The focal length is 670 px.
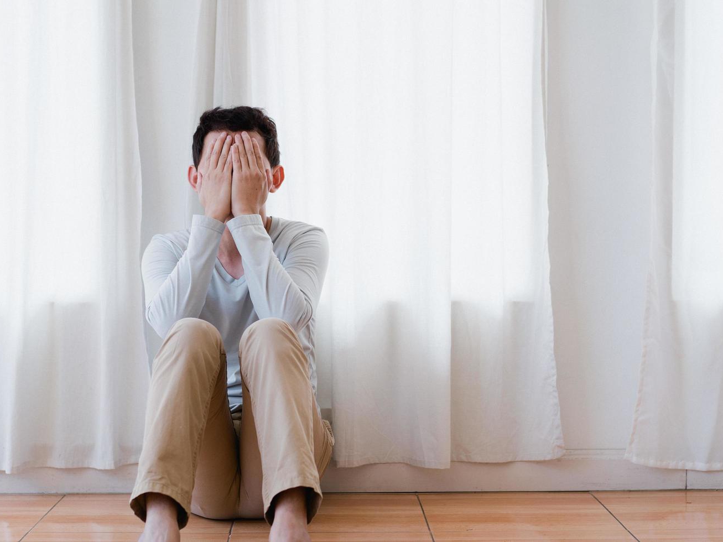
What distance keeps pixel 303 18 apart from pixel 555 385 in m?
1.28

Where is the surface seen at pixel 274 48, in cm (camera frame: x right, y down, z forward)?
(-25, -63, 191)

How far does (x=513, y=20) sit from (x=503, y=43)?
0.07 meters

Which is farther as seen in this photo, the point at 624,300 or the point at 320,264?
the point at 624,300

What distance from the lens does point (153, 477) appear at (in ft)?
3.96

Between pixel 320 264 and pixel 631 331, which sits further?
pixel 631 331

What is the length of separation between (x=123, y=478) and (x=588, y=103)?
177 cm

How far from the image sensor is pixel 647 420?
195cm

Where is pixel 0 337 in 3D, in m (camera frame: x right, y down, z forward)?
(-1.02, 0.19, 1.92)

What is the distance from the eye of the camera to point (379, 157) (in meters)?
1.92

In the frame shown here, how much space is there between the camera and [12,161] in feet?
6.26

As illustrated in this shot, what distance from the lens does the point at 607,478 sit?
2011mm

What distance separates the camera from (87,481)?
1958 mm

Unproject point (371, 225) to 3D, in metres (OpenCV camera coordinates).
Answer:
(0.03, -0.13, 1.93)

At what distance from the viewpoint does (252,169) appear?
5.35ft

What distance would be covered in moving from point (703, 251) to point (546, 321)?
0.50 meters

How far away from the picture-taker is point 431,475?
78.2 inches

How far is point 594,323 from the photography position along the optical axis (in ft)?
6.62

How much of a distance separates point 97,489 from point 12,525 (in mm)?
287

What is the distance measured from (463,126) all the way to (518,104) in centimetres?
17
